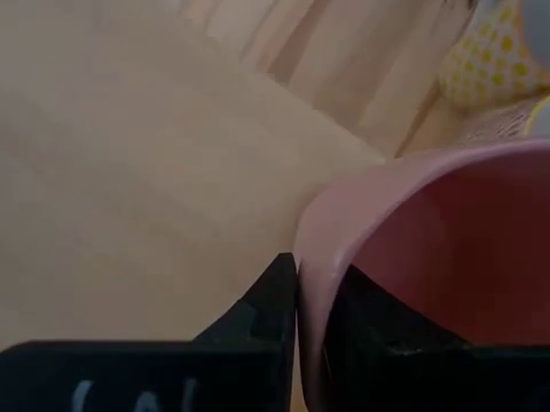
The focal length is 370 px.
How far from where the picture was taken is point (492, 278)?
0.465 feet

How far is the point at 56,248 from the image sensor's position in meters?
0.154

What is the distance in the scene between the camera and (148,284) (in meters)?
0.161

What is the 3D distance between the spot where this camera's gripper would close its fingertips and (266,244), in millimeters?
65

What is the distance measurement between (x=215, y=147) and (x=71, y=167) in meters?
0.061

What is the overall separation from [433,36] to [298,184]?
27.3 centimetres

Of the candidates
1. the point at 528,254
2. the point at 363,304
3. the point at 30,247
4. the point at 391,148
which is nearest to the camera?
the point at 363,304

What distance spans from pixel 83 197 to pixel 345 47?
10.60 inches

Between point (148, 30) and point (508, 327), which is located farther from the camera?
point (148, 30)

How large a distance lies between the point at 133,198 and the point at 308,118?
89 mm

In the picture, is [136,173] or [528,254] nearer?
[528,254]

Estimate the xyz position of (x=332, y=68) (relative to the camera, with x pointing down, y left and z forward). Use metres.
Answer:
(-0.124, -0.052, 0.333)

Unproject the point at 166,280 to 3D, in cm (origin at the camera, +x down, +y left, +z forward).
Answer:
(3.3, 4.8, 16.3)

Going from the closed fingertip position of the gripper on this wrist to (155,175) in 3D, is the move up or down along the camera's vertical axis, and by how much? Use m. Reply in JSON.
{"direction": "up", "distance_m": 0.034}

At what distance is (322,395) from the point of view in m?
0.082

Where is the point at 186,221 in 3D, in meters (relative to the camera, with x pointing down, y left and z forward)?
(0.007, 0.040, 0.166)

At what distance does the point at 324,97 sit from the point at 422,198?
0.689 ft

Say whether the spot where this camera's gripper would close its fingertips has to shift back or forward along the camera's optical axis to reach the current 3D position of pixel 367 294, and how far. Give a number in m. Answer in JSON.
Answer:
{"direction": "back", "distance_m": 0.032}

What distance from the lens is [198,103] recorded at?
0.168 meters

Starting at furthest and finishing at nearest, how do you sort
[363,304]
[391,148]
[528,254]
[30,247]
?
[391,148], [30,247], [528,254], [363,304]

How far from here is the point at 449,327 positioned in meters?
0.148

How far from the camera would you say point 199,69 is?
16.9 centimetres

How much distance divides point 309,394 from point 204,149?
11.7 centimetres

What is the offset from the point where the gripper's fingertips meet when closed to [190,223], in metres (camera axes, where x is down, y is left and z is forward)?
(-0.013, 0.049, 0.057)

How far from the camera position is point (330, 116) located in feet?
1.086

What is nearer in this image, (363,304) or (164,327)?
(363,304)

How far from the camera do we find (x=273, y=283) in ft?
0.274
